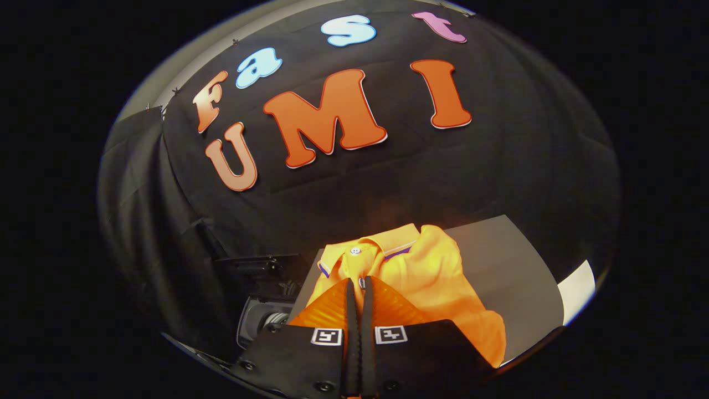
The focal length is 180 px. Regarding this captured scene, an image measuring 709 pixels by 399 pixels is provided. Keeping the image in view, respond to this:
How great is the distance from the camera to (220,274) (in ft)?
2.351

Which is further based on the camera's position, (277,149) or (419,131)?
(277,149)

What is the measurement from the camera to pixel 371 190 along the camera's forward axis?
0.661 metres

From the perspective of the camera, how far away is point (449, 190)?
624mm

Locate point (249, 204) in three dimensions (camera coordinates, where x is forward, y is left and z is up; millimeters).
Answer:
(754, 538, -11)

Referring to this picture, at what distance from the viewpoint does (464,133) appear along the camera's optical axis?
50.1 cm

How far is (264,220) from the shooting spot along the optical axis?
797 millimetres

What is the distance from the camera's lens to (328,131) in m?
0.550

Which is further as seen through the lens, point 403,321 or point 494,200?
point 494,200

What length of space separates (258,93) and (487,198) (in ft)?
3.451

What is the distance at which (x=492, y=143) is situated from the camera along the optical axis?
1.618 feet

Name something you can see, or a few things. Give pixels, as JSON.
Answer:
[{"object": "grey table", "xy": [509, 260]}, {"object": "yellow polo shirt", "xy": [426, 271]}]

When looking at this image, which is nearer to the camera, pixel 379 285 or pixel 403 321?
pixel 403 321

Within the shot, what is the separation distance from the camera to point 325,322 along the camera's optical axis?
0.249 feet

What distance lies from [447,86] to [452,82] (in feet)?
0.097

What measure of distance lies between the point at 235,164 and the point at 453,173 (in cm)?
90.9

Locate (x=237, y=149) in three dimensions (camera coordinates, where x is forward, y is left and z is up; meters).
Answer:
(0.597, 0.524, 0.263)

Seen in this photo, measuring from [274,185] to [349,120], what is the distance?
1.384 feet
